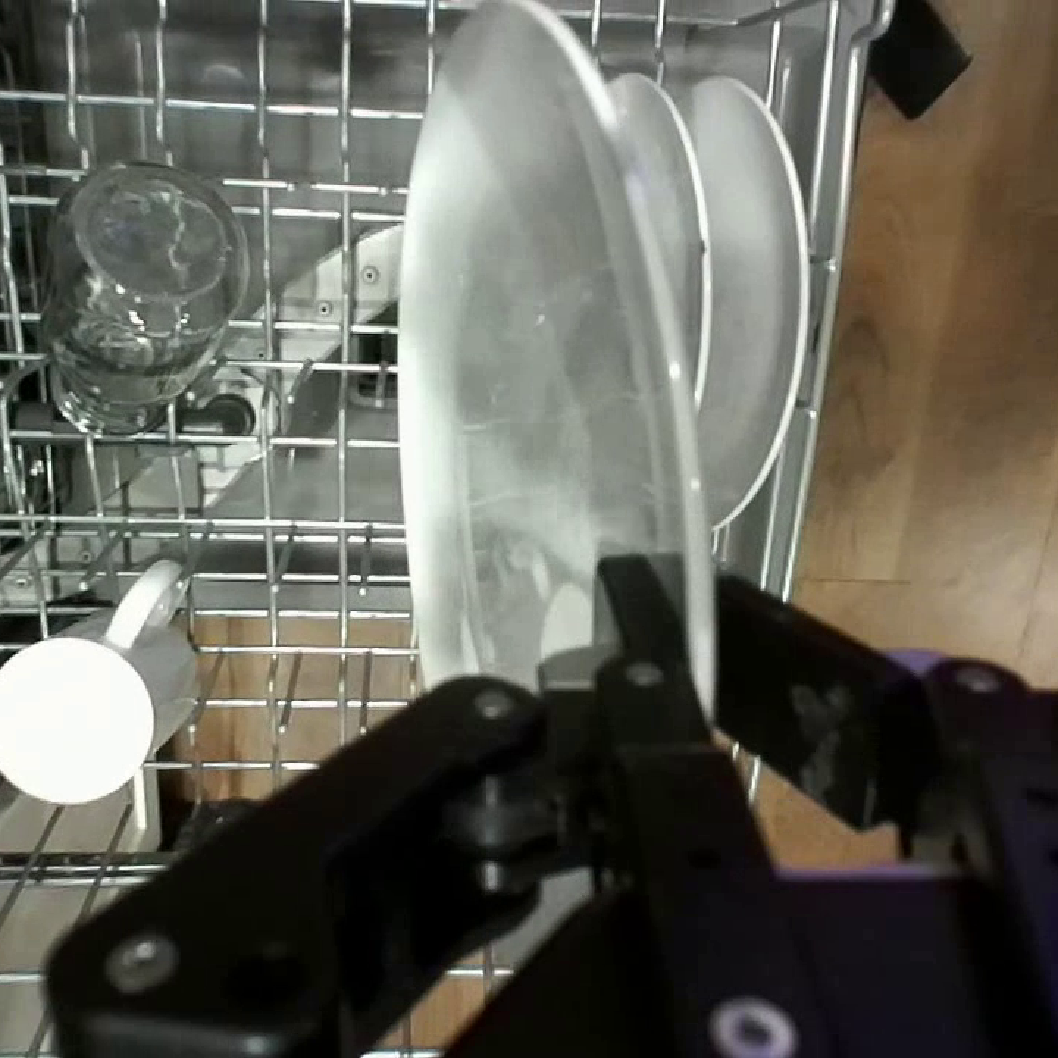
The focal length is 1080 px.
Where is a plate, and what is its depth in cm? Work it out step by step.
Position in the image: (751, 178)
Opposite edges: (743, 86), (758, 487)
Size in pixels = sqrt((758 - 743)^2 + (487 - 86)^2) = 401 px
Real size ≈ 15.9 cm
Distance from the camera = focal length * real size / size in pixels = 1080 * 15.9 / 401 = 42.8 cm
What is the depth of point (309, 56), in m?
0.535
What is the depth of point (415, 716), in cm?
11.8
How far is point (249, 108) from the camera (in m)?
0.518
